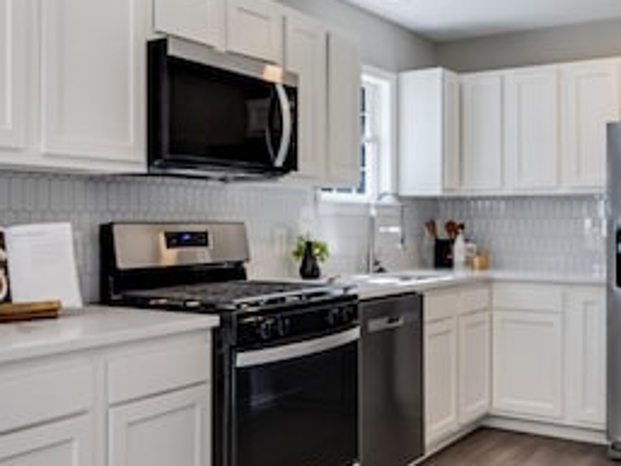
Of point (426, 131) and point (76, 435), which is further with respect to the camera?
point (426, 131)

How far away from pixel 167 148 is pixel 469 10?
2.68 m

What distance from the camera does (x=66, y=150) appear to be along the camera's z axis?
8.24 ft

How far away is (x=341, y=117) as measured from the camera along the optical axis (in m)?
3.91

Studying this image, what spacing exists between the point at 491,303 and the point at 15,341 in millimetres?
3207

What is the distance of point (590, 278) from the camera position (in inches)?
174

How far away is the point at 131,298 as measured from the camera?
2921 mm

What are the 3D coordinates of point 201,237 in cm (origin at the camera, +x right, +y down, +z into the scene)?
(-46, 2, 341)

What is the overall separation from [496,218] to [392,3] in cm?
161

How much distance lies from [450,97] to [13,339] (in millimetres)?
3531

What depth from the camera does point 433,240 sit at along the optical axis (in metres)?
5.41

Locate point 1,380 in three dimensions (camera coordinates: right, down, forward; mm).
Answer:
(-742, 354, 1934)

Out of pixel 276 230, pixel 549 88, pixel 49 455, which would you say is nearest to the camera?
pixel 49 455

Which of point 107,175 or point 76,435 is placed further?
point 107,175

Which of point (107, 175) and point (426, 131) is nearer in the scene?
point (107, 175)

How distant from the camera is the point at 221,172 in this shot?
3.04 metres

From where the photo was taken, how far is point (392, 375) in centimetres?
361

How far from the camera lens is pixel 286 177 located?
350 cm

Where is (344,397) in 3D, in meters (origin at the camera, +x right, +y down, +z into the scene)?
(0.13, 0.65, 3.16)

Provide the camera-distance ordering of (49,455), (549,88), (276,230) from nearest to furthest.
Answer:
1. (49,455)
2. (276,230)
3. (549,88)

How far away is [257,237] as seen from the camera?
3.88 m

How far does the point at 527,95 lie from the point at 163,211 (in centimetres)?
260

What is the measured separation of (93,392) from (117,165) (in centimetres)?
85
